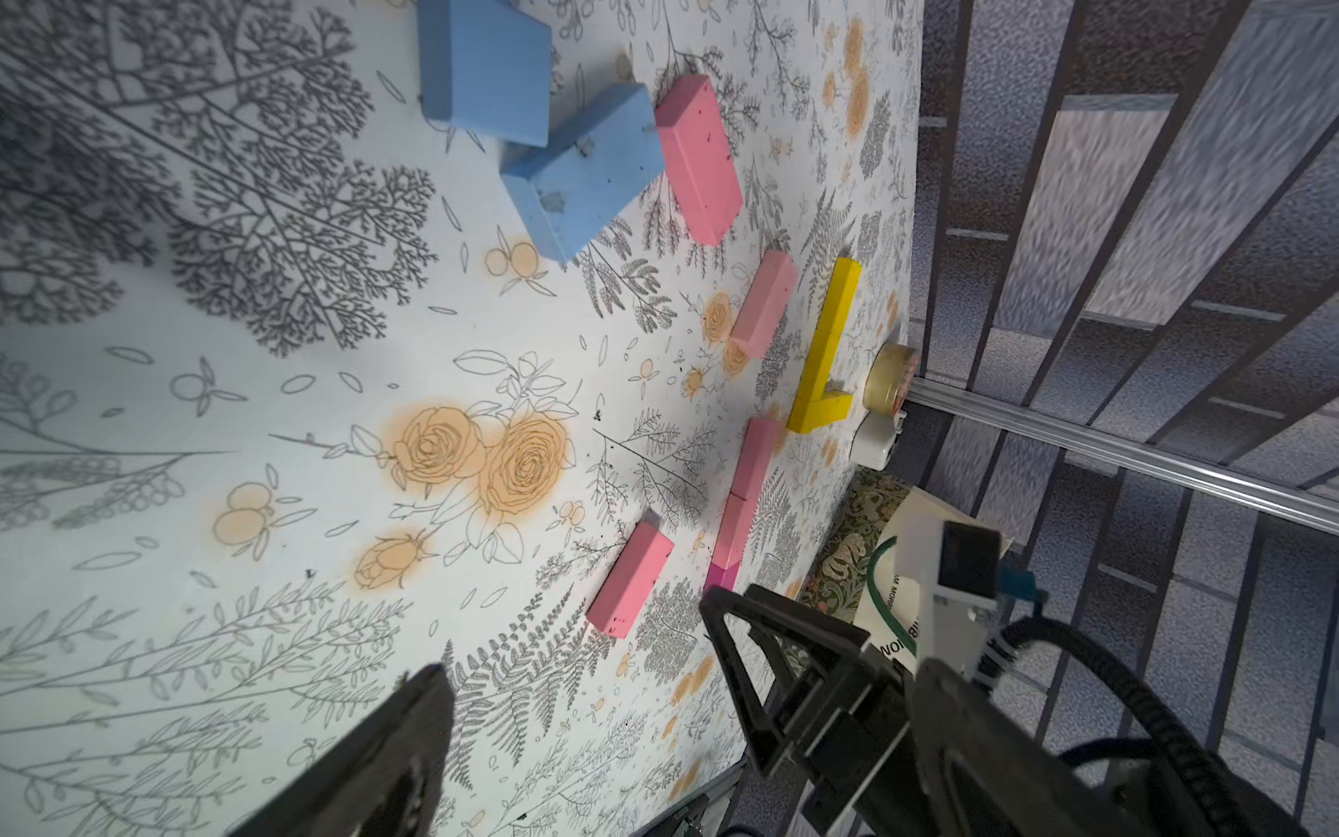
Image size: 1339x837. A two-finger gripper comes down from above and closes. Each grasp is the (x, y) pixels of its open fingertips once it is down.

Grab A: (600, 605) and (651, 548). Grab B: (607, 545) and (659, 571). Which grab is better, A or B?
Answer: B

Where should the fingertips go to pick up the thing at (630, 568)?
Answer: [[593, 647], [666, 515]]

